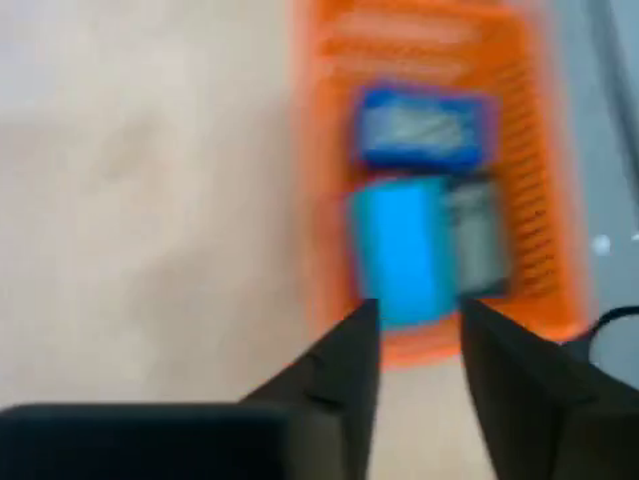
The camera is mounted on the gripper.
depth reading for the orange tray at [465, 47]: 21.7 centimetres
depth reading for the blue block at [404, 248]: 18.8 centimetres
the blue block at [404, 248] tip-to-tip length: 6.3 centimetres
